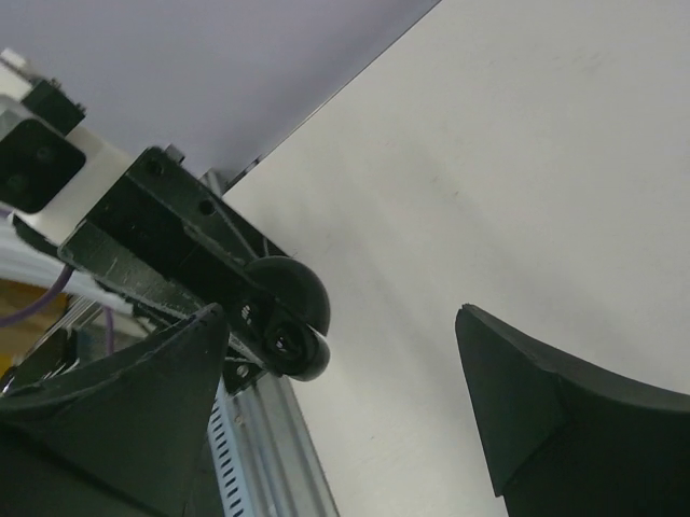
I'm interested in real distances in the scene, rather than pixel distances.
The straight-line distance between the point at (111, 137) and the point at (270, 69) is 26.7cm.
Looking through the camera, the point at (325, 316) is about 15.9cm away.
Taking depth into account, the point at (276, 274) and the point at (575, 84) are 42.8cm apart.
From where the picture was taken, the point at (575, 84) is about 43.7cm away.
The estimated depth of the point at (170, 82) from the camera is 61.8cm.
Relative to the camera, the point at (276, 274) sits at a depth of 16.4cm.
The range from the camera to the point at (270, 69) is 66.3cm.
